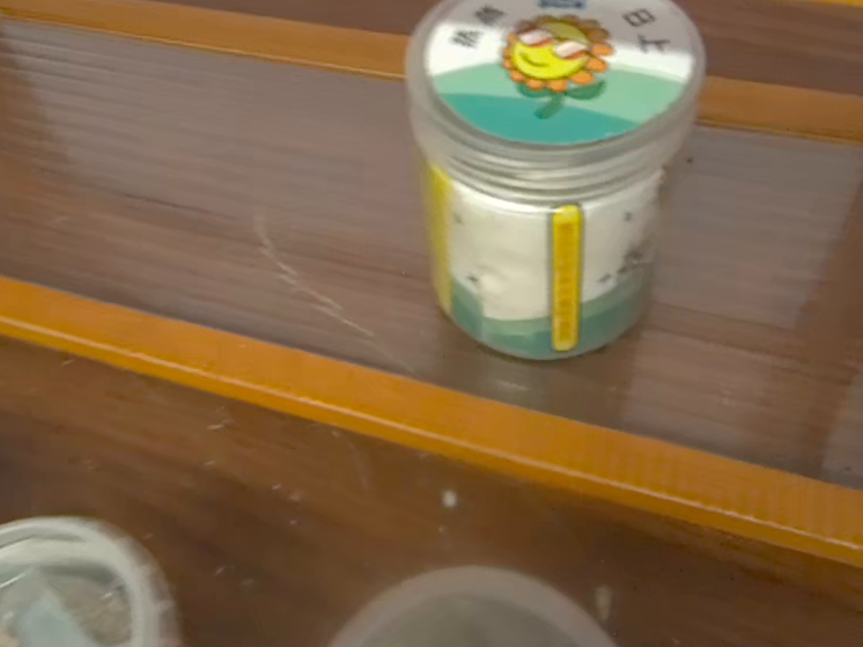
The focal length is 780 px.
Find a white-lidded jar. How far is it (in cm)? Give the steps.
Pixel: (553, 64)
Endpoints: (414, 131), (664, 190)
Size in pixels = √((664 − 414)² + (190 − 131)²) = 257 px
True size ≈ 7.6 cm
Distance = focal length × true size ÷ size in pixels = 780 × 7.6 ÷ 257 = 23.1 cm
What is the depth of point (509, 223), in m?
0.233
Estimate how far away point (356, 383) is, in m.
0.274
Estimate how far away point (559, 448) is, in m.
0.254
